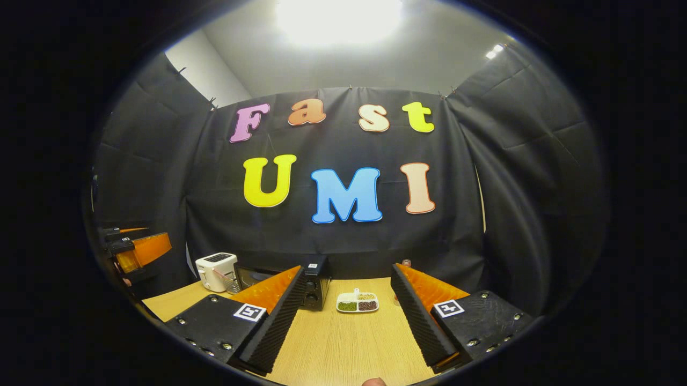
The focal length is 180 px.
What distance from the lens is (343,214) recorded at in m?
0.837

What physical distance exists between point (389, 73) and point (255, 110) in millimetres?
1678

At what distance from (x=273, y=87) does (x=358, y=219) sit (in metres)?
2.418

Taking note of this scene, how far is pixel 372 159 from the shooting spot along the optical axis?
92.1cm

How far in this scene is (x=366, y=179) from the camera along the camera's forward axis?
87.3 centimetres

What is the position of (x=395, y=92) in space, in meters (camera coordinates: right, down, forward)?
(0.403, -0.953, 1.106)

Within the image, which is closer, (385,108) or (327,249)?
(327,249)

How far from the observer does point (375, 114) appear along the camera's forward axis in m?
1.027

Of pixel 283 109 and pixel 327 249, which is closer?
pixel 327 249

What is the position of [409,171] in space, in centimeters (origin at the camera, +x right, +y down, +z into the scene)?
(35.5, -16.1, 90.2)

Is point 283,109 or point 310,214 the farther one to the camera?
point 283,109

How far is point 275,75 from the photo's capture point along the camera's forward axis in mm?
1644

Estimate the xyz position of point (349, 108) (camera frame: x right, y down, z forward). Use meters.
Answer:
(0.031, -0.688, 1.043)

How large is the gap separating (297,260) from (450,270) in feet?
2.664

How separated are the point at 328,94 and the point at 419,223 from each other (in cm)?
119.0

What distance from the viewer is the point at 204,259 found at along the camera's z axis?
0.534m

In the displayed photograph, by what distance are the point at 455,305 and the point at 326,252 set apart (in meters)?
0.804

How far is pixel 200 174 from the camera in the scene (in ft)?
2.822

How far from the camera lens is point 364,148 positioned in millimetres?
941

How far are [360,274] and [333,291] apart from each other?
196 mm

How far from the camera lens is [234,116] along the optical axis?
38.35 inches
